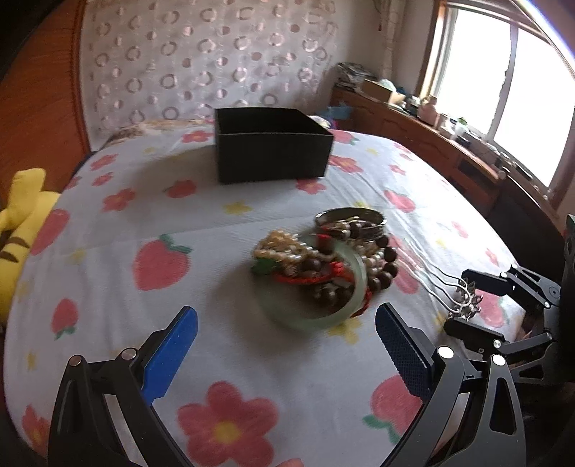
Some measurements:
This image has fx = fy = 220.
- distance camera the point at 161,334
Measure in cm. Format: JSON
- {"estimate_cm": 7.8}
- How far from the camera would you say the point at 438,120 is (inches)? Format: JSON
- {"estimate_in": 46.3}
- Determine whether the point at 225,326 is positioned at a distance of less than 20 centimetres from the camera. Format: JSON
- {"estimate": true}
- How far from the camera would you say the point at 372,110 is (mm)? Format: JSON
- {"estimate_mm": 1482}
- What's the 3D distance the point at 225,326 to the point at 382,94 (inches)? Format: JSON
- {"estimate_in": 76.9}
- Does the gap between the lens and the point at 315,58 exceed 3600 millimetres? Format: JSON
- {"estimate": false}
